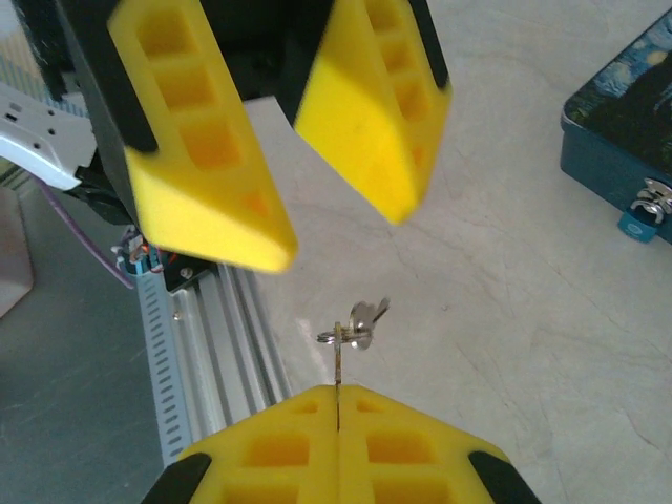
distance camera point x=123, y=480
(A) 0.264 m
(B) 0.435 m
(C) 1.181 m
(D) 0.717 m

(B) 0.435 m

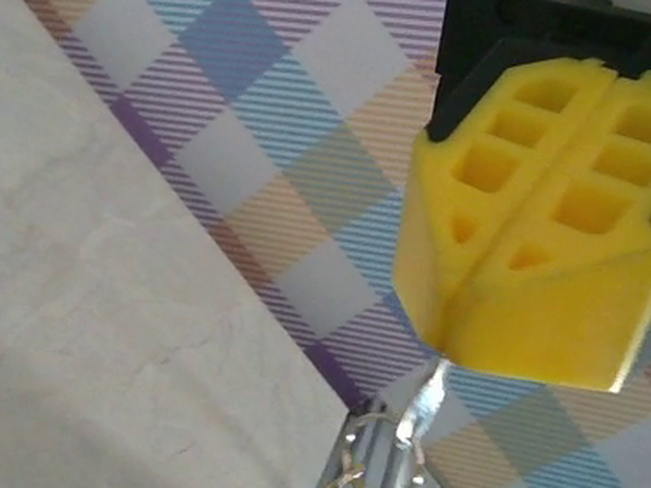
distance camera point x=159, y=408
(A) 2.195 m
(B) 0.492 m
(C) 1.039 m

(B) 0.492 m

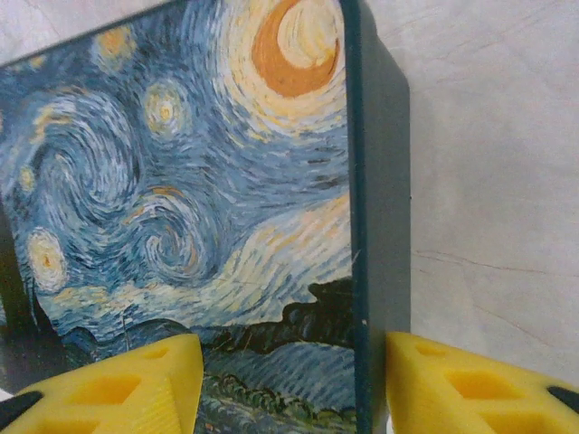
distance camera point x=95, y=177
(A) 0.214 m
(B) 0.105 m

(B) 0.105 m

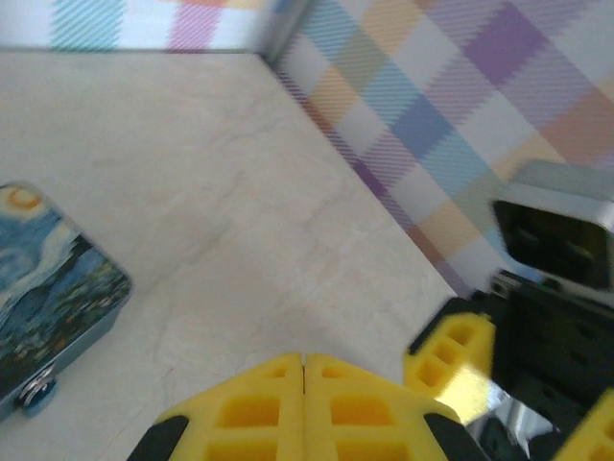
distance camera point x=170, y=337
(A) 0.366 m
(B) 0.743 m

(A) 0.366 m

